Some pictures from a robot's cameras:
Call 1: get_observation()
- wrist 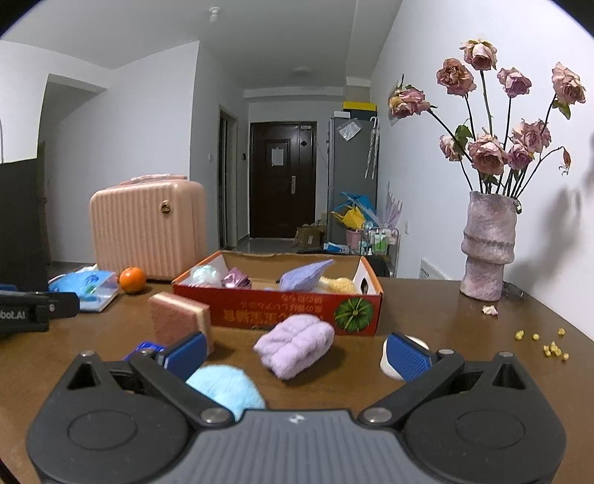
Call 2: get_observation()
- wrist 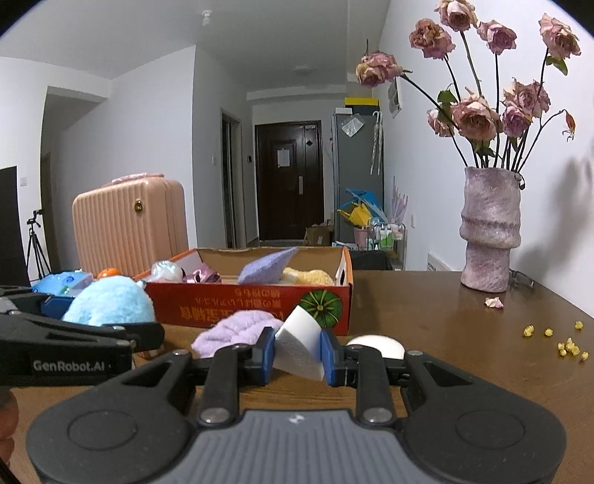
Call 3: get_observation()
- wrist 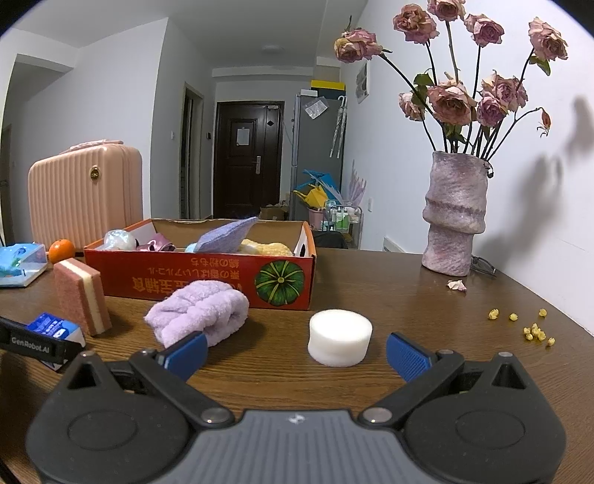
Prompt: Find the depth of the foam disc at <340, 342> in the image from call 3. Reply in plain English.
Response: 0.8 ft from the camera.

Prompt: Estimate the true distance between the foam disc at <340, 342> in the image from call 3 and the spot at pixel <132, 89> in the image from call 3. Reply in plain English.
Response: Looks like 10.4 ft.

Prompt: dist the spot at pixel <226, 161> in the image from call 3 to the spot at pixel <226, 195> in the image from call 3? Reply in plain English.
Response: About 1.9 ft, straight-line.

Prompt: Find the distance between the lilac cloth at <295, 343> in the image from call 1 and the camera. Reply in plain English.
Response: The camera is 1.0 ft from the lilac cloth at <295, 343> in the image from call 1.

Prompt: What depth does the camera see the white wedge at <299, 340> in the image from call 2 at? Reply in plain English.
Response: It's roughly 0.4 ft from the lens.

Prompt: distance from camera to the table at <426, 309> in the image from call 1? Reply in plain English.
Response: Looks like 1.6 ft.

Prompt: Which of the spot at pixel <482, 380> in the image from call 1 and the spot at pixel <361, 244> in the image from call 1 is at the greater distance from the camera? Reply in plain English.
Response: The spot at pixel <361, 244> in the image from call 1 is further away.

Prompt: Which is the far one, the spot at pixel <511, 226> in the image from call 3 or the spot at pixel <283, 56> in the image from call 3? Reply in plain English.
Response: The spot at pixel <283, 56> in the image from call 3 is deeper.

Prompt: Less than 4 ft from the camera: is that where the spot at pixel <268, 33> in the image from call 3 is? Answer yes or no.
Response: no

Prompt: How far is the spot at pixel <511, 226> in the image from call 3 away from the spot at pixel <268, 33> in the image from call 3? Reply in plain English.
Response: Roughly 11.6 ft.

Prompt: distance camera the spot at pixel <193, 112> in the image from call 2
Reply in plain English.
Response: Roughly 8.0 ft.

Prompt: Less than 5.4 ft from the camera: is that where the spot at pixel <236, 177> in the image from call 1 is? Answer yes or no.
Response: no

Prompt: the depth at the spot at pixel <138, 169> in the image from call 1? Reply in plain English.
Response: It's roughly 8.5 ft from the lens.

